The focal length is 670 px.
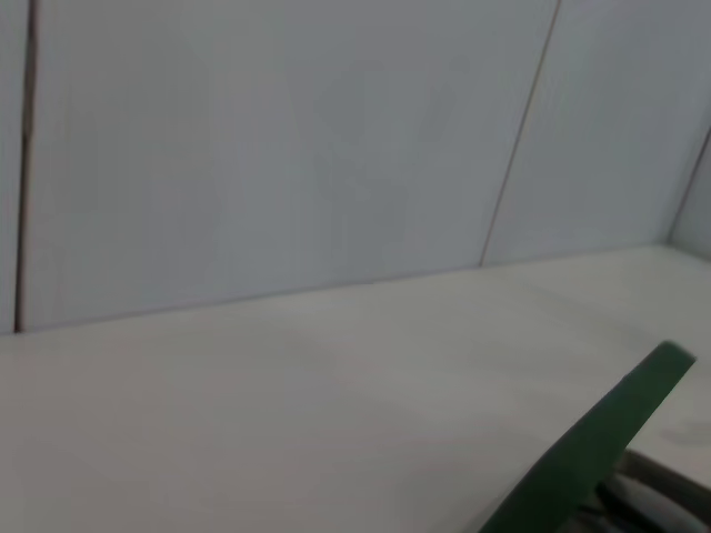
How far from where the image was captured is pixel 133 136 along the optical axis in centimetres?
35.1

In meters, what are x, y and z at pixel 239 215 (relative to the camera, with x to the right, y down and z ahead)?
(-0.067, -0.033, 0.419)

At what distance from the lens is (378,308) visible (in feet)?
1.576

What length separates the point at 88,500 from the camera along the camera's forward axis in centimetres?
26.1

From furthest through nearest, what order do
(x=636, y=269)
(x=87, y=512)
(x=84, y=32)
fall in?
(x=636, y=269)
(x=84, y=32)
(x=87, y=512)

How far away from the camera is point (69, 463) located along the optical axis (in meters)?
0.278

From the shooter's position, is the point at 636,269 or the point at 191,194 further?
the point at 636,269

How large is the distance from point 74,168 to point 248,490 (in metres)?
0.179

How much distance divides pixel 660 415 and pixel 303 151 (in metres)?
0.268

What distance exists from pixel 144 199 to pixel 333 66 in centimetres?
13.4

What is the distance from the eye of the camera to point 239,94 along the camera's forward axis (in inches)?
14.60

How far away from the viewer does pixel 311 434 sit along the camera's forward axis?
1.069 ft

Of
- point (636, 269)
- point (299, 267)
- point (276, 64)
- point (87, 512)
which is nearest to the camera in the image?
point (87, 512)

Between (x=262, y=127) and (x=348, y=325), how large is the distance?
0.140 metres

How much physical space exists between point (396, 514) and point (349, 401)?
83 mm

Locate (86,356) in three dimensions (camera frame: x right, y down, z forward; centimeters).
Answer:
(-13.6, 4.5, 35.3)

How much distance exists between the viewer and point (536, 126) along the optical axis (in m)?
0.541

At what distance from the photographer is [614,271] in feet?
2.205

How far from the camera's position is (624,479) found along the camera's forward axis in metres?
0.328

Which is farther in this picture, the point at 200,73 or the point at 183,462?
the point at 200,73

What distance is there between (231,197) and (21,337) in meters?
0.138

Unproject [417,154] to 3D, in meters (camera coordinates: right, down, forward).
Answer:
(0.048, -0.081, 0.475)

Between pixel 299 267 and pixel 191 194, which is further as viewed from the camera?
pixel 299 267
